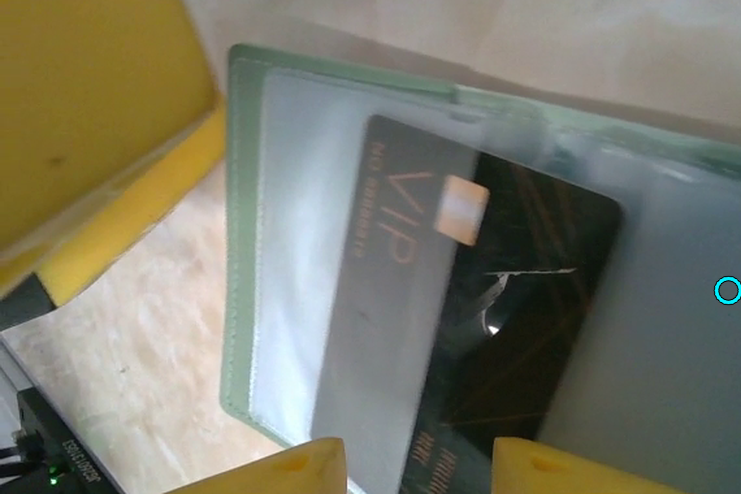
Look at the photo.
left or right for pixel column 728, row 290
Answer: Right
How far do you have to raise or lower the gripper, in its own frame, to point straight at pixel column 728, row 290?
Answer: Up 1.4 inches
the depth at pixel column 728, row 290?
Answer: Approximately 3.0 inches
